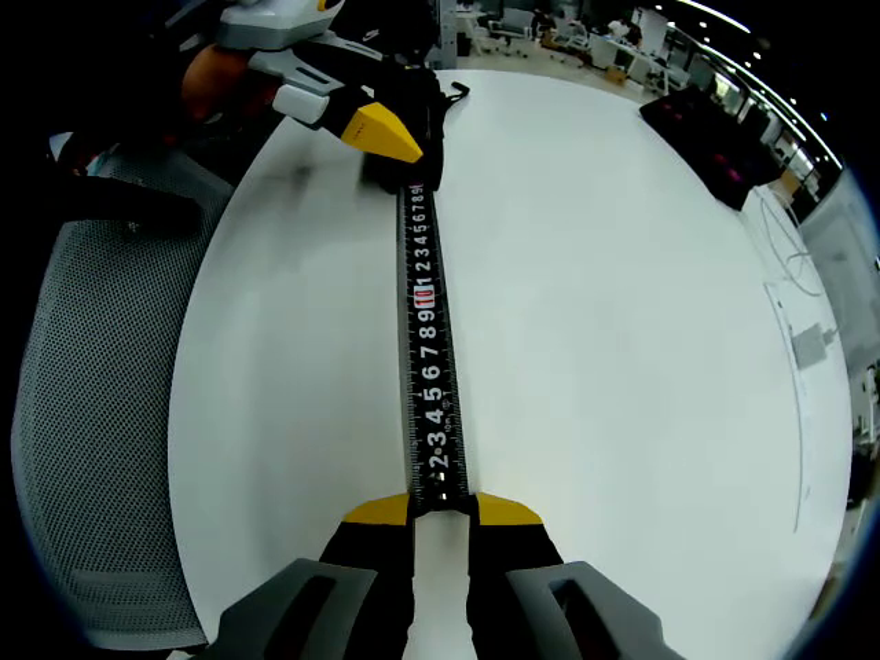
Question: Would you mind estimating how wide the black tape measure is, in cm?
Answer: Approximately 2.3 cm.

